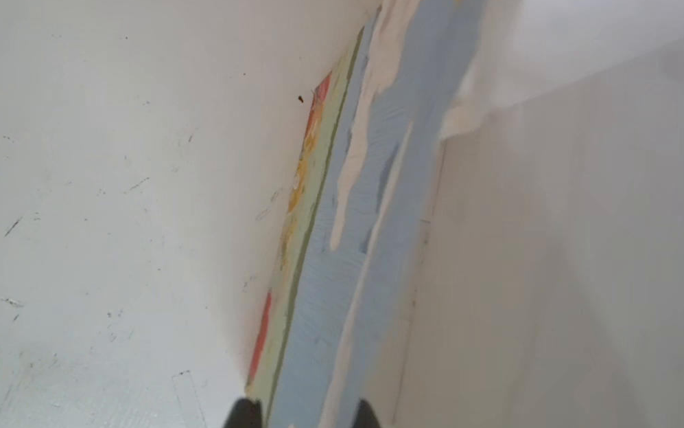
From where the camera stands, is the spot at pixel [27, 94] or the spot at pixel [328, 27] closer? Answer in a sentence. Pretty sure it's the spot at pixel [27, 94].
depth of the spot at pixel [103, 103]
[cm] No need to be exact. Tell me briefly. Looks like 30 cm.
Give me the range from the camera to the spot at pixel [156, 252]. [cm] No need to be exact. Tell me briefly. About 31 cm from the camera.
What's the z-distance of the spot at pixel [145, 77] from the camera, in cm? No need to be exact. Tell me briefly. Estimated at 30 cm.
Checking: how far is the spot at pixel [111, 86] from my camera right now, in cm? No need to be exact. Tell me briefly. Estimated at 30 cm.
